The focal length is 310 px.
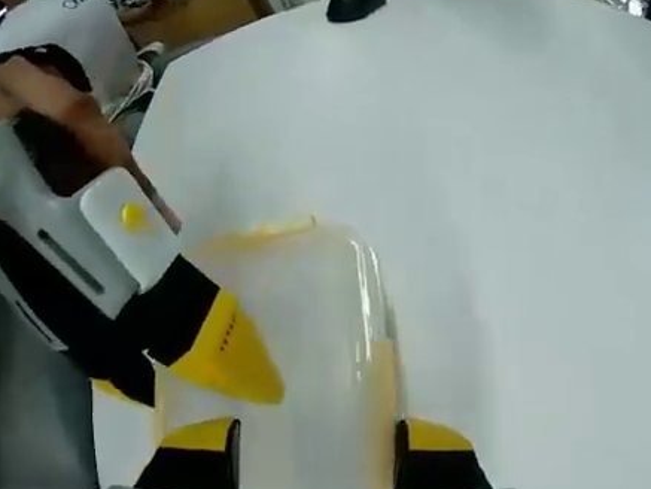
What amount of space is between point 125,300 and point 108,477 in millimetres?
289

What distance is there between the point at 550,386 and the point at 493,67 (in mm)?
305

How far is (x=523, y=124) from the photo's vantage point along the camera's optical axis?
226 mm

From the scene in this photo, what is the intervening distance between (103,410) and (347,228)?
0.29m

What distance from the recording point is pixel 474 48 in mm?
283

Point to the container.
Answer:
(301, 366)

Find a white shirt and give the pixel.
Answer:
(70,30)

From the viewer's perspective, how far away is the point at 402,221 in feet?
0.71

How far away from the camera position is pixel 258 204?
25.8 centimetres

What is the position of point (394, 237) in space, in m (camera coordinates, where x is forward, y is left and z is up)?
(0.215, -0.048, 0.005)

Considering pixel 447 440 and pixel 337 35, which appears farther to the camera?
pixel 337 35

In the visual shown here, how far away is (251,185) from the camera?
10.64 inches

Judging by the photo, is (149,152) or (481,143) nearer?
(481,143)

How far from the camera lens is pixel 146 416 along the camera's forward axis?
20.5 centimetres

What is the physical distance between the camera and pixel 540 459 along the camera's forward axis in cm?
12.6

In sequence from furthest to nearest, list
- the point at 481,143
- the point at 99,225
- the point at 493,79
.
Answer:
the point at 493,79
the point at 481,143
the point at 99,225

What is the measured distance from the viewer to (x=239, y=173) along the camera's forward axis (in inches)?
11.07

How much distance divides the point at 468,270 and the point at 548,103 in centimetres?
20.7

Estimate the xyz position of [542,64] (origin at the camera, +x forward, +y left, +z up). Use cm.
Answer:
(25.2, -25.2, 21.2)
